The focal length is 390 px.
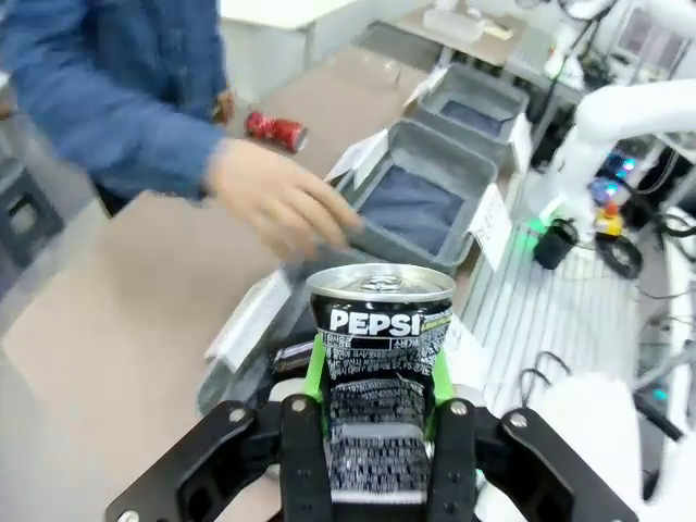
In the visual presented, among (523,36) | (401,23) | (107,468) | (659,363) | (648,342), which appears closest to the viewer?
(107,468)

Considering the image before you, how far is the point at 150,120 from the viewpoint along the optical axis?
14.76 inches

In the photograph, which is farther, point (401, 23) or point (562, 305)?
point (401, 23)

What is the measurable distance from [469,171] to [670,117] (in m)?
0.466

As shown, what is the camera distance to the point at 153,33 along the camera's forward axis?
1.789 ft

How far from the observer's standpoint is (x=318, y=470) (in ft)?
0.295

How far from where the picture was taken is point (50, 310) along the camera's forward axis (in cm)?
52.0

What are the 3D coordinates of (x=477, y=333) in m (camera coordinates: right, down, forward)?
(0.259, 0.132, 0.751)

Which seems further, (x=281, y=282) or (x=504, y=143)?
(x=504, y=143)

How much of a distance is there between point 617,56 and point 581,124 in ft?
6.932

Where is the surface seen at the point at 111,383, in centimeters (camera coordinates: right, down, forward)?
(-33.8, 16.7, 47.8)

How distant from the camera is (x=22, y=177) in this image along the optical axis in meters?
1.341

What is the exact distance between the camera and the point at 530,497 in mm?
91

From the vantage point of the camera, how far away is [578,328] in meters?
0.785

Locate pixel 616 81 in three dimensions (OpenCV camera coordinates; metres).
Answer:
(1.647, -1.141, 1.831)

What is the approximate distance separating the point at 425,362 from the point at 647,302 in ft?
3.417

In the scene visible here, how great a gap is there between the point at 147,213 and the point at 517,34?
238.0 cm

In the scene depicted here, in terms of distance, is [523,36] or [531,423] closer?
[531,423]

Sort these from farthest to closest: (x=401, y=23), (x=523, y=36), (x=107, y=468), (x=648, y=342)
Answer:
(x=523, y=36), (x=401, y=23), (x=648, y=342), (x=107, y=468)

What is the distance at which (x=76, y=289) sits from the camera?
0.548 meters

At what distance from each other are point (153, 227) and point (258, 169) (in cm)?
35.9

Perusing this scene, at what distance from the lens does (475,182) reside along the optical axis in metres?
0.738

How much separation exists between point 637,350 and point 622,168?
56.66 inches
